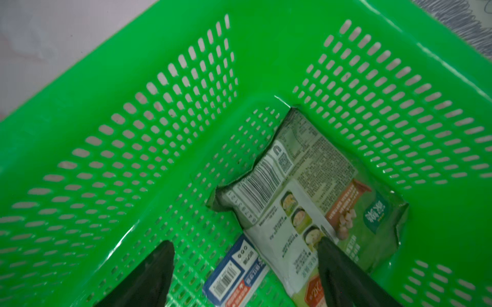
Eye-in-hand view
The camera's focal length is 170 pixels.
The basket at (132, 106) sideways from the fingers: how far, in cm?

6.6 centimetres to the left, more or less.

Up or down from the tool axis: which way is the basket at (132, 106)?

The gripper should go up.

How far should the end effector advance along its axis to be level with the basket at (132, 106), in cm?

That'd be 3.8 centimetres.

